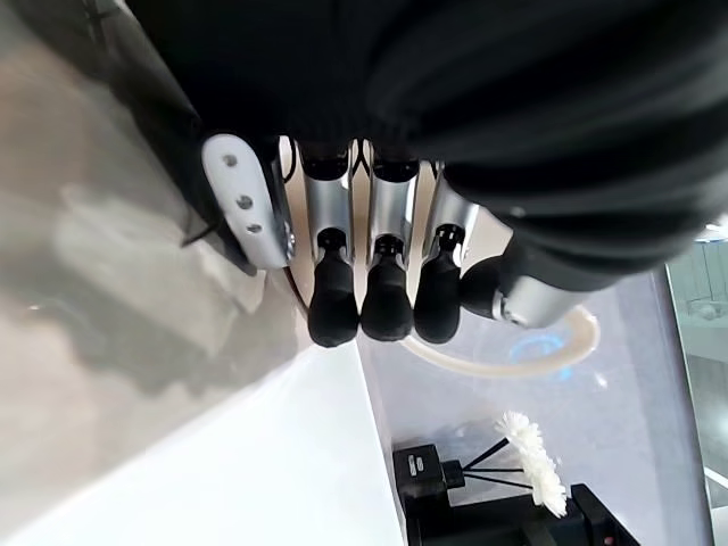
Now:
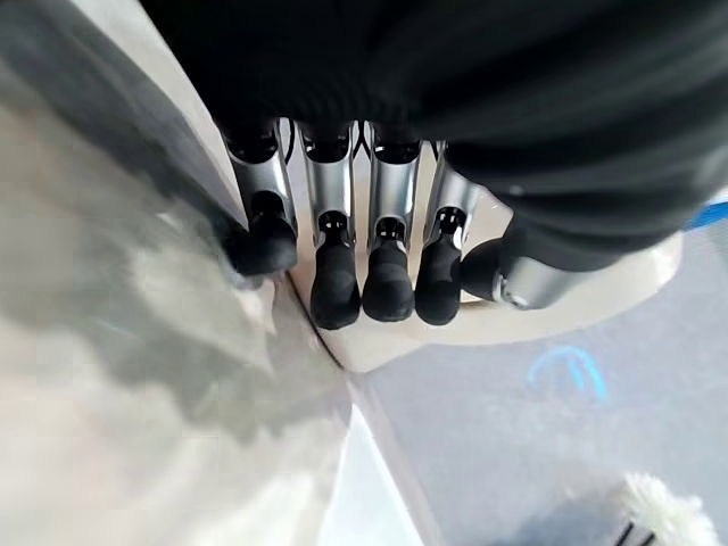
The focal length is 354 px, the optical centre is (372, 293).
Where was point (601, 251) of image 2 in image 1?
on the gripper
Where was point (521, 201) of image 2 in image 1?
on the gripper
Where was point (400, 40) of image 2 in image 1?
on the gripper
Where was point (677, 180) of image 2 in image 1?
on the gripper
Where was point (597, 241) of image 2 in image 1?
on the gripper
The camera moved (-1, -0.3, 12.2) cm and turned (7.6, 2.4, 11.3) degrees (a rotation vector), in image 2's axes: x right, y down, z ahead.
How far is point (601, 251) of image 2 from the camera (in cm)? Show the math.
Same point in image 1: it moves with the camera, so can't triangulate
Estimated depth ≈ 7.6 cm
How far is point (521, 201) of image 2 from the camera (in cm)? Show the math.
Same point in image 1: it moves with the camera, so can't triangulate
Estimated depth ≈ 7.0 cm
